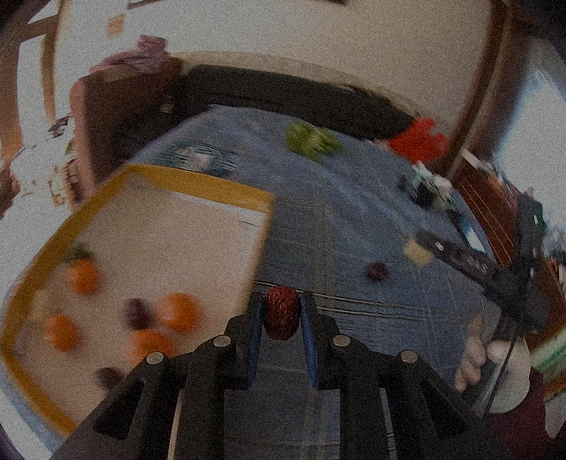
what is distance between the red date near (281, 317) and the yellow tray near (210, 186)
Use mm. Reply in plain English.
Estimated: 223 millimetres.

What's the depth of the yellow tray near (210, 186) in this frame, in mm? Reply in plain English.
Close to 278 millimetres.

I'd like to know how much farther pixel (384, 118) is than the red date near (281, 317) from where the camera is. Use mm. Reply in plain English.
About 1203 millimetres.

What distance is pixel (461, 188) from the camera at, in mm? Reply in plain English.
Roughly 1088 millimetres.

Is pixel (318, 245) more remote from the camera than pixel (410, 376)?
yes

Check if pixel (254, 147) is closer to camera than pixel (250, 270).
no

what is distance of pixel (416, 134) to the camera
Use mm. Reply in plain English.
It's roughly 985 millimetres from the lens.

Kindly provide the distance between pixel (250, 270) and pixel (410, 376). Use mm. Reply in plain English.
Approximately 159 millimetres.

